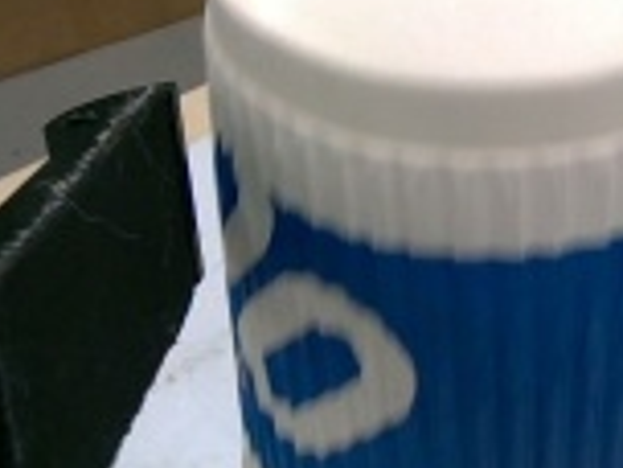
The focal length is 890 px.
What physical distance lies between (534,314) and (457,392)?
11 mm

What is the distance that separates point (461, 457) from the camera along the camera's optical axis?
0.088 m

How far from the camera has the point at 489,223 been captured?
0.249ft

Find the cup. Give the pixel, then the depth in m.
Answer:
[485, 305], 0.079 m

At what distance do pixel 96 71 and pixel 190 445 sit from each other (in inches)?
65.75

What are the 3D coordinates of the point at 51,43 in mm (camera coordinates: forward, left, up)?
(2047, 556, 420)

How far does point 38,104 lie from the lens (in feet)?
6.476

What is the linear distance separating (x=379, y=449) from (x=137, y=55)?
2080mm

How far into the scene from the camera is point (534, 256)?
3.01 inches

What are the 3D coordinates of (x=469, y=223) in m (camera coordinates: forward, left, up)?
(0.076, -0.014, 0.001)

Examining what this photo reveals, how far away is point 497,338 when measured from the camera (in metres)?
0.081

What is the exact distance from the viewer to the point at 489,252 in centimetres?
7.7

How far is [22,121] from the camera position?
1.937 metres

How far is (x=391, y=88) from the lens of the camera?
7.4 centimetres
